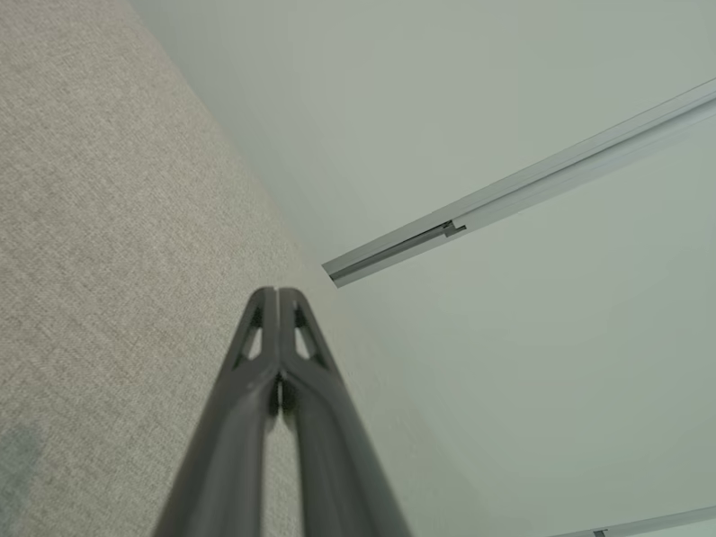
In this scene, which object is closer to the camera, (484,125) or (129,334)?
(129,334)

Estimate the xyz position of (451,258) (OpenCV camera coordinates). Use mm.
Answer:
(160, -16, 803)

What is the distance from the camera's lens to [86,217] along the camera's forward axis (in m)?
0.17

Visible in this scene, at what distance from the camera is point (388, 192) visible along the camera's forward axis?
725mm

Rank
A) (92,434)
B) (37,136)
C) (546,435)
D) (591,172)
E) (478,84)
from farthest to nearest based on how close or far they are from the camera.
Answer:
(546,435)
(591,172)
(478,84)
(37,136)
(92,434)

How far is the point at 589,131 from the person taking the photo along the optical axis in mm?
685

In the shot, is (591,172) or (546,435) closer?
(591,172)

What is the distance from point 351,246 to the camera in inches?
30.57

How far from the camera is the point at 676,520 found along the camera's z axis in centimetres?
115.6

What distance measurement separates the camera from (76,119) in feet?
0.64

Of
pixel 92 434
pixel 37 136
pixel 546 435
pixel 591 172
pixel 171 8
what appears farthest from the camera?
pixel 546 435

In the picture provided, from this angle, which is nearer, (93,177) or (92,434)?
(92,434)

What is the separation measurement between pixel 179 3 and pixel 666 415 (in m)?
1.14

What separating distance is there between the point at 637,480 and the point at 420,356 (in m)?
0.62

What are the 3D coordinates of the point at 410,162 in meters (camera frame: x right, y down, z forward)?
(0.078, -0.162, 0.698)

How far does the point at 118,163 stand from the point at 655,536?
146.5 centimetres

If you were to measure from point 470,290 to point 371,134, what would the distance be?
1.124 ft

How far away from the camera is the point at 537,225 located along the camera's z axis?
30.31 inches

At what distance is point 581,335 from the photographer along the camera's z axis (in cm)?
87.8

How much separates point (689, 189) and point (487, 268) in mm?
310

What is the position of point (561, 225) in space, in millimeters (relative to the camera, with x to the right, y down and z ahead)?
(326, -70, 770)

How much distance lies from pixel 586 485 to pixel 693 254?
617 mm

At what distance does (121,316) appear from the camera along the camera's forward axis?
0.558ft
